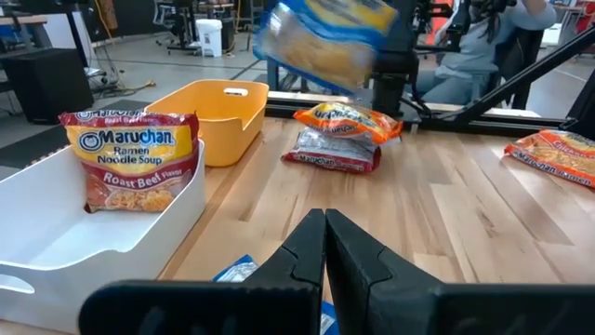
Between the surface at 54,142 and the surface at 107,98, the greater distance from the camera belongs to the surface at 107,98.
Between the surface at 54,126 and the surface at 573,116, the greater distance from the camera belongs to the surface at 54,126.
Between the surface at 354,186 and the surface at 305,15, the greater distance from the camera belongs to the surface at 354,186.
